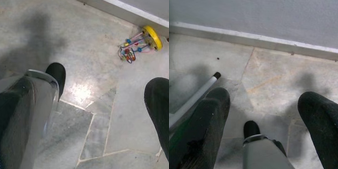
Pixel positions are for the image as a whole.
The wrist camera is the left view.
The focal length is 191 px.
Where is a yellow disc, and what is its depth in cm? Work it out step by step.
Position in the image: (153, 37)
Endpoints: (144, 26), (159, 50)
Span in the image = √((159 − 144)² + (50 − 26)²) = 28 px
Real span ≈ 8.4 cm
Distance from the camera = focal length × real span ÷ span in the image = 191 × 8.4 ÷ 28 = 57.3 cm
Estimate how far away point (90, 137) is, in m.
0.649
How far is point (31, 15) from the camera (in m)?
0.619
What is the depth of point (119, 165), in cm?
65.4
